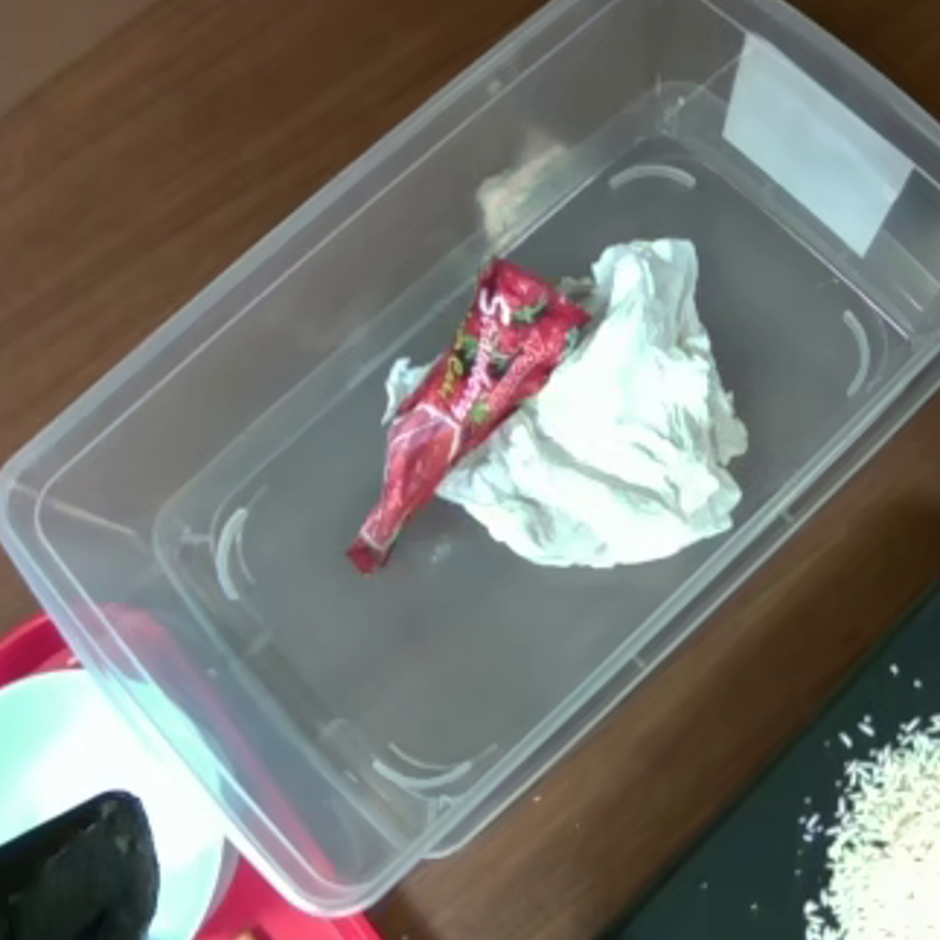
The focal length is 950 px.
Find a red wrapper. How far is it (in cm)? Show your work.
Position in the image: (519, 327)
Endpoints: (362, 572), (543, 283)
Size in pixels = √((543 − 362)² + (572 − 283)²) = 341 px
Actual size ≈ 13.9 cm
Distance from the camera = focal length × actual size ÷ size in pixels = 950 × 13.9 ÷ 341 = 38.7 cm
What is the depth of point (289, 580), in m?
0.40
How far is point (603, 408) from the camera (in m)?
0.37
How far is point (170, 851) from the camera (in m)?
0.36
